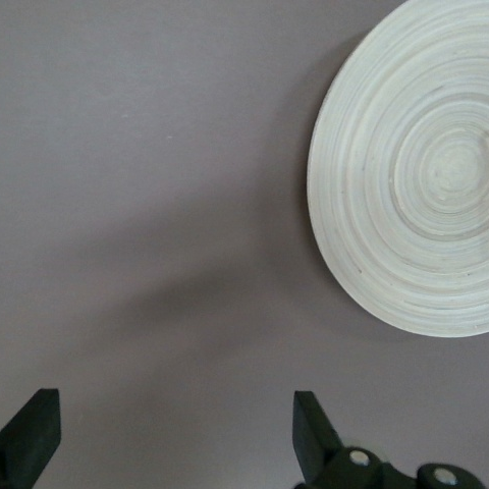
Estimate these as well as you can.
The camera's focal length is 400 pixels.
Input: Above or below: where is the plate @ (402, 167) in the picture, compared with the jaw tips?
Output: above
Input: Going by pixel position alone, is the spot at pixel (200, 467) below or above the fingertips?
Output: below
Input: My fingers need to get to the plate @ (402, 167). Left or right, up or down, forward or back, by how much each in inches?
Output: right: 7.1 inches; up: 4.6 inches; forward: 7.3 inches
